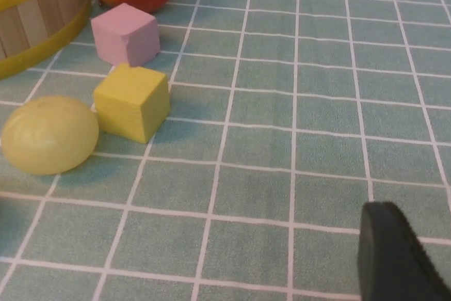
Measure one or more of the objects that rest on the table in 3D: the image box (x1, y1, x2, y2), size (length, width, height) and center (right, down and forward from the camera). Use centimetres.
yellow cube: [93, 64, 170, 144]; [3.7, 3.5, 3.5]; [-6.0, -2.9, 31.2] cm

